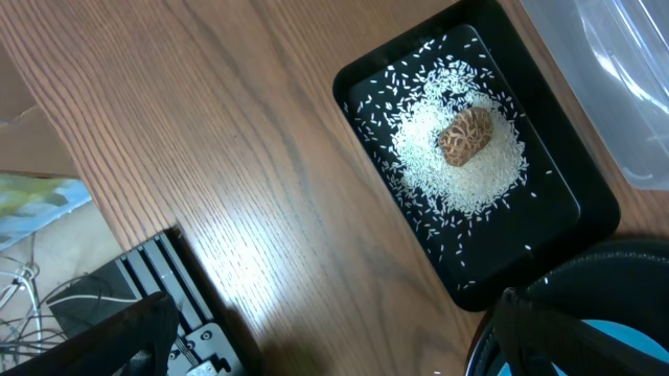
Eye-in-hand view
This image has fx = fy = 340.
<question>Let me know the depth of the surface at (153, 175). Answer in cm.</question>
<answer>36.7 centimetres</answer>
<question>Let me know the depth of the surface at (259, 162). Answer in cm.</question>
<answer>36.7 centimetres</answer>
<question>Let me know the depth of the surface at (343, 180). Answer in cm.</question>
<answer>36.5 centimetres</answer>
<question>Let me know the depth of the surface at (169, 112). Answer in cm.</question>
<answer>36.8 centimetres</answer>
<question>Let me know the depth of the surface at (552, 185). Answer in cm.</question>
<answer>36.4 centimetres</answer>
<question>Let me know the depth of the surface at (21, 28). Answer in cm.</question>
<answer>37.0 centimetres</answer>
